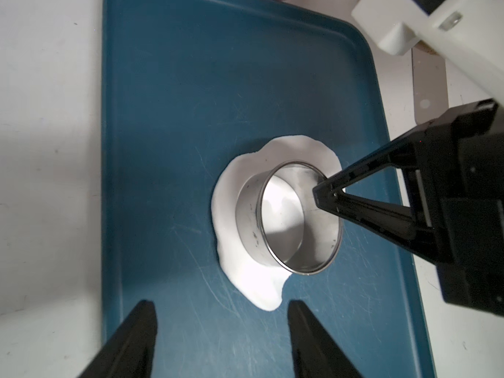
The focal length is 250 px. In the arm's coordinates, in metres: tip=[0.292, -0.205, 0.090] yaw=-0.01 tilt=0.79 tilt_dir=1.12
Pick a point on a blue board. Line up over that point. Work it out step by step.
Blue board: pixel (229, 69)
Where the gripper would land: (180, 277)
Offset right in the image ≈ 0.035 m
Offset up in the image ≈ 0.150 m
Image right, in the arm's axes = (cos(yaw), sin(yaw)) = (cos(-0.01), sin(-0.01)) = (1.000, -0.010)
Image up, in the arm's axes = (-sin(yaw), cos(yaw)) = (0.010, 1.000)
Move = offset right × image right + offset up × image up = 0.035 × (1.000, -0.010) + 0.150 × (0.010, 1.000) = (0.037, 0.150) m
Goal = tip + move = (0.292, -0.205) + (0.037, 0.150) = (0.329, -0.055) m
Distance to move = √(0.037² + 0.150²) = 0.154 m
Lined up before moving (within 0.02 m)? 0.154 ≥ 0.02, so no
